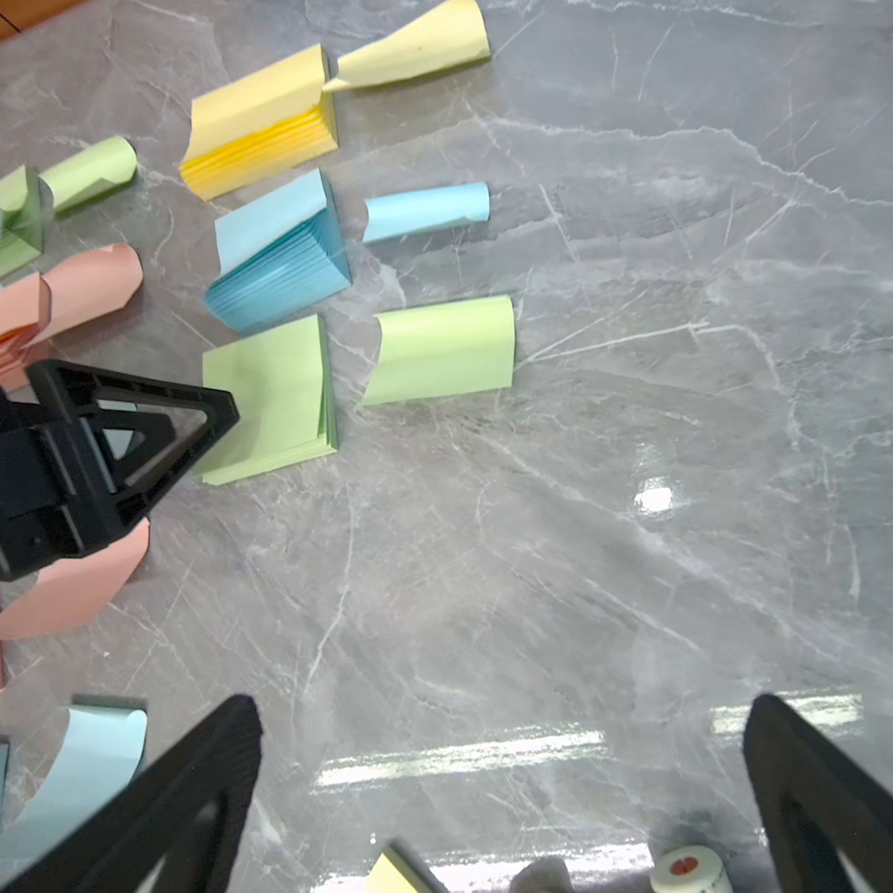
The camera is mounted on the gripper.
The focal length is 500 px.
The loose pink page at (x=65, y=589) sits 12.6 in from the gripper's fingertips.
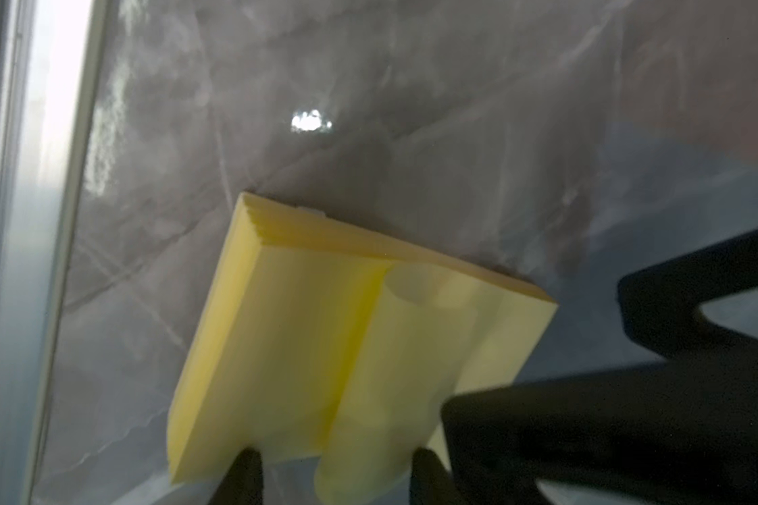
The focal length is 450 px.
The curled yellow page at (x=398, y=380) sits 0.9 in from the gripper's fingertips.
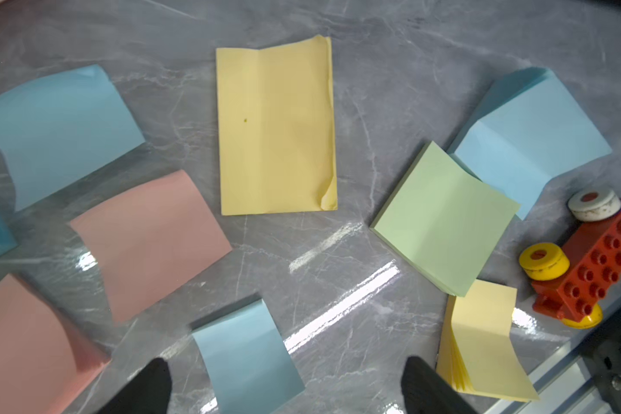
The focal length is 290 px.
The blue page sits 4.2 in from the gripper's fingertips.
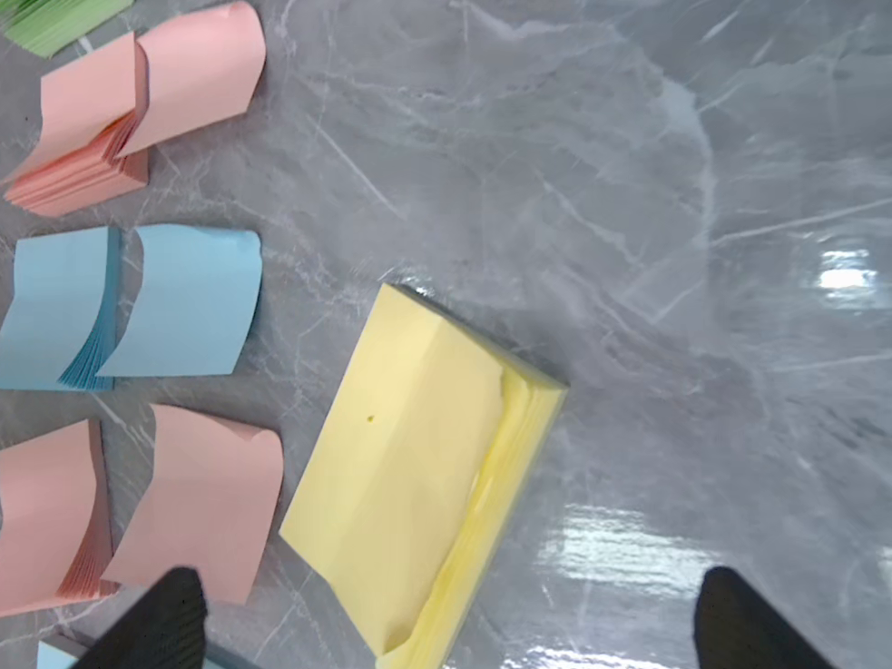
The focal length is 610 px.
The torn pages sits 8.2 in from the gripper's fingertips.
